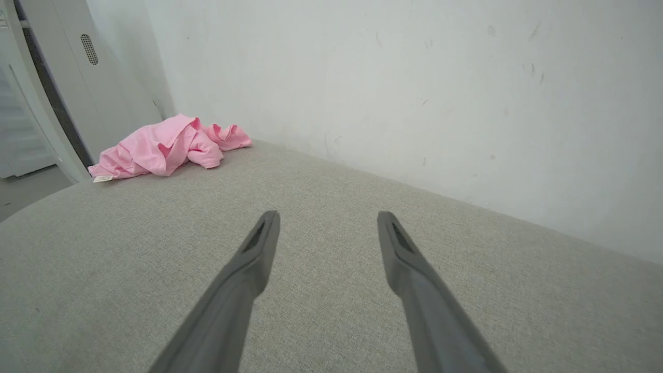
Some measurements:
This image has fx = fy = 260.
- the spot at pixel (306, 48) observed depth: 60.4 centimeters.
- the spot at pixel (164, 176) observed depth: 43.9 centimeters.
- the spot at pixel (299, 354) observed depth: 20.5 centimeters.
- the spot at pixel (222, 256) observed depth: 28.4 centimeters.
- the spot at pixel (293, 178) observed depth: 44.0 centimeters.
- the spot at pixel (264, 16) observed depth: 62.4 centimeters.
